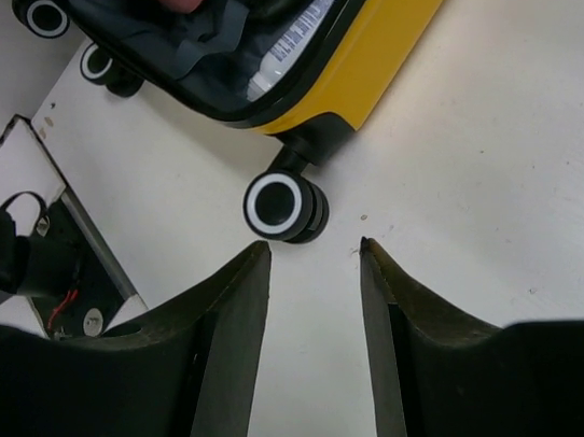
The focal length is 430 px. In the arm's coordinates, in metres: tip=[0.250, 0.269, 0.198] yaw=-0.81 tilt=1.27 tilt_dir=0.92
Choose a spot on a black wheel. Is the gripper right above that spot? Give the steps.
Black wheel: at (286, 207)
Going straight down, the gripper lands at: (437, 299)
Gap right in the picture ≈ -0.092 m
Gap up in the picture ≈ 0.067 m
Picture right, in the arm's axes = (cos(yaw), sin(yaw)) = (cos(-0.81), sin(-0.81)) = (0.689, -0.724)
Picture up, in the arm's axes = (-sin(yaw), cos(yaw)) = (0.724, 0.689)
Move = gap right · picture right + gap up · picture up = -0.092 · (0.689, -0.724) + 0.067 · (0.724, 0.689) = (-0.015, 0.113) m
Target = tip + move = (0.250, 0.269) + (-0.015, 0.113) = (0.235, 0.382) m
Distance to move = √((-0.015)² + 0.113²) = 0.114 m
Lined up (within 0.02 m)? 0.114 ≥ 0.02, so no
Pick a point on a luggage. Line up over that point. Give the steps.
Luggage: at (204, 55)
Going straight down, the gripper lands at: (437, 299)
Gap right in the picture ≈ -0.145 m
Gap up in the picture ≈ 0.190 m
Picture right, in the arm's axes = (cos(yaw), sin(yaw)) = (cos(-0.81), sin(-0.81)) = (0.689, -0.724)
Picture up, in the arm's axes = (-sin(yaw), cos(yaw)) = (0.724, 0.689)
Move = gap right · picture right + gap up · picture up = -0.145 · (0.689, -0.724) + 0.190 · (0.724, 0.689) = (0.038, 0.236) m
Target = tip + move = (0.250, 0.269) + (0.038, 0.236) = (0.288, 0.505) m
Distance to move = √(0.038² + 0.236²) = 0.239 m
Lined up before moving (within 0.02 m)? 0.239 ≥ 0.02, so no
